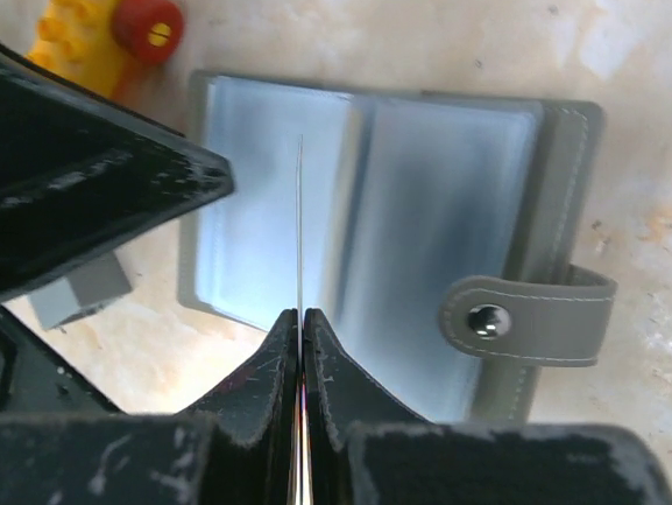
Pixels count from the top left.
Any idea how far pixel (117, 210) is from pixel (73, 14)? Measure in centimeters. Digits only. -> 9.8
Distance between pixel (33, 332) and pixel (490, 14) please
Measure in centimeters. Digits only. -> 29.3
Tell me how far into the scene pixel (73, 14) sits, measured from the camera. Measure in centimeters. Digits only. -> 19.3
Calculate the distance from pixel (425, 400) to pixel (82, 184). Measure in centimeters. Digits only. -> 13.1
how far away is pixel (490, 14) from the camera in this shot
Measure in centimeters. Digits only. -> 16.3
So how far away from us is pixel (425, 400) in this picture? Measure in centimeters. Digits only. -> 17.6
